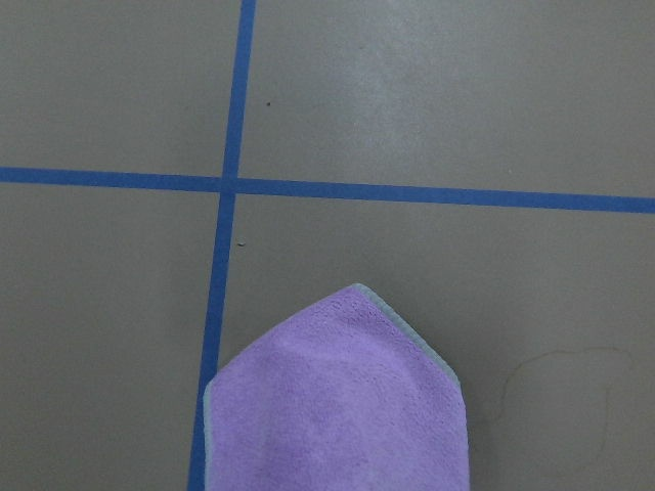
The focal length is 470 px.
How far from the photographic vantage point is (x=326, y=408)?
0.715ft

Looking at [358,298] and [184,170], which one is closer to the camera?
[358,298]

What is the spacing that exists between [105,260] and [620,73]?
1.166 feet

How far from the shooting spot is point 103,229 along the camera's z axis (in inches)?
11.75

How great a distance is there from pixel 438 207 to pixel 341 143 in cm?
7.4

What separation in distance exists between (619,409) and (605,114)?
185 millimetres

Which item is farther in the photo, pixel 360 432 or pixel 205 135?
pixel 205 135

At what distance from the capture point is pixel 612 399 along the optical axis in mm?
276

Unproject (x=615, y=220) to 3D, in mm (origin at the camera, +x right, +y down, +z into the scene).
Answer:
(179, -15, 295)

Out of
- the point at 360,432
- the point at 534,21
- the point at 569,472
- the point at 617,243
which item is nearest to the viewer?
the point at 360,432

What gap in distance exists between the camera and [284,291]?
290 millimetres

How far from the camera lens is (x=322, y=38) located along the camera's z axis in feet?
1.052

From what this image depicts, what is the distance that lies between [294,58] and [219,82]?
0.052 metres

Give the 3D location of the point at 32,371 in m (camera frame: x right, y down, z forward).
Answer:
(-0.178, 0.077, 0.283)

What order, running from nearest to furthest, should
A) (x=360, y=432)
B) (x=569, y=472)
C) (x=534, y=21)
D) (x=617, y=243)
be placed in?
(x=360, y=432) < (x=569, y=472) < (x=617, y=243) < (x=534, y=21)

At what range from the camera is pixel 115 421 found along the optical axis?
27.7 centimetres

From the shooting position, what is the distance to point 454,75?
1.031ft

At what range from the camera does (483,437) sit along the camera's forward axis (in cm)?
27.2

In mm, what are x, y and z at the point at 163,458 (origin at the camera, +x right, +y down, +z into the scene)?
(-96, 124, 273)

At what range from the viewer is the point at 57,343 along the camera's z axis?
0.286 metres

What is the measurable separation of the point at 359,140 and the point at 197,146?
106 mm

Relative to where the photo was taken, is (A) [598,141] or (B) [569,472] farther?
(A) [598,141]

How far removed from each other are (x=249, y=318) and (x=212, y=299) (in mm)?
26
